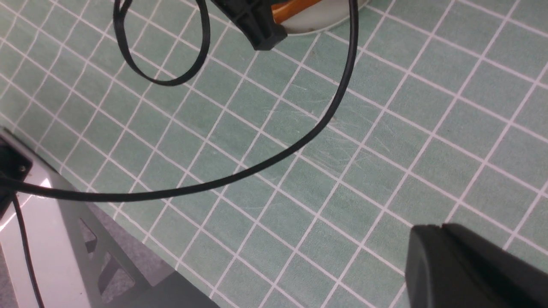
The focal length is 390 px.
In this picture, how far from the camera is pixel (40, 132), in centimeters? Round it. 50
what depth is pixel (325, 260) at
(Unit: centimeters) Round it. 37
Please report the distance between the lens and pixel (260, 22). (Unit: centimeters) Round it. 29
Length of the straight line joining pixel (212, 97) and pixel (530, 21), in centimeters? Round it. 32
